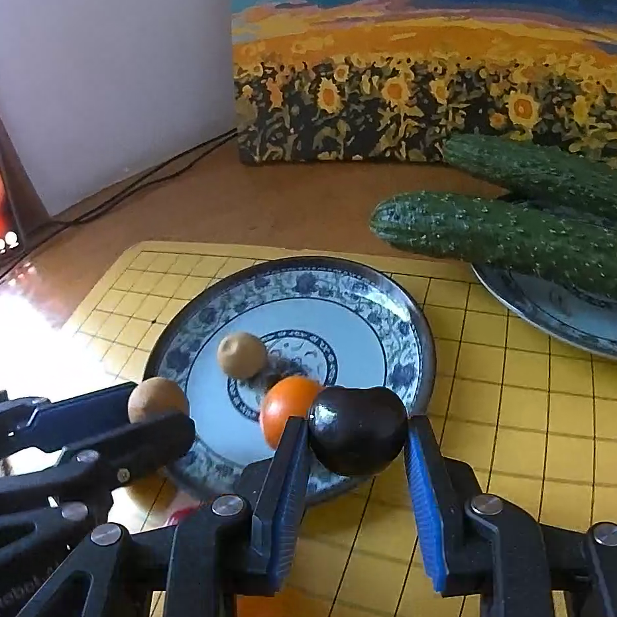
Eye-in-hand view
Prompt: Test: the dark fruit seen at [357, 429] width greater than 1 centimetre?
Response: yes

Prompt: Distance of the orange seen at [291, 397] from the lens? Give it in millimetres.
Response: 154 millimetres

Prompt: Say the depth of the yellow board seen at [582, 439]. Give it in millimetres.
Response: 158 millimetres

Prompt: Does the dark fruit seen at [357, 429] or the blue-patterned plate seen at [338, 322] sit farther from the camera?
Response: the blue-patterned plate

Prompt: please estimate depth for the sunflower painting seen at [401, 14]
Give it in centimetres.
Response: 27.4 centimetres

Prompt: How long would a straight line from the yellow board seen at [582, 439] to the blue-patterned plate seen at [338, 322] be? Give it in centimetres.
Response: 13.5 centimetres

